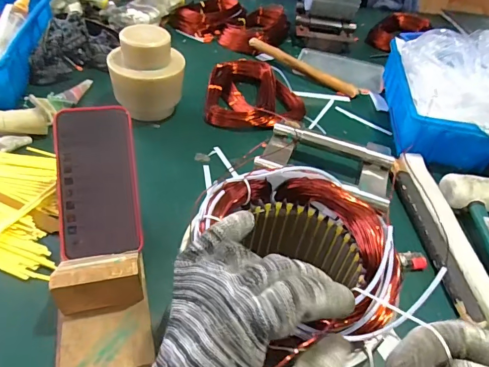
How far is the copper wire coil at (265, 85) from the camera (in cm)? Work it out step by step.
Edge pixels: (205, 105), (305, 106)
True span across the view ~ 17.7 cm
Span in the image = sqrt((305 - 205)**2 + (106 - 105)**2) = 100 px
Focal length ~ 390 px
Depth = focal length * true span / span in the image = 390 * 17.7 / 100 = 69.0 cm
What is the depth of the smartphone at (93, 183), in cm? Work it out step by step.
Edge pixels: (93, 107), (102, 255)
True span across the view ~ 16.1 cm
Span in the image = sqrt((102 - 93)**2 + (255 - 107)**2) = 148 px
Depth = focal length * true span / span in the image = 390 * 16.1 / 148 = 42.4 cm
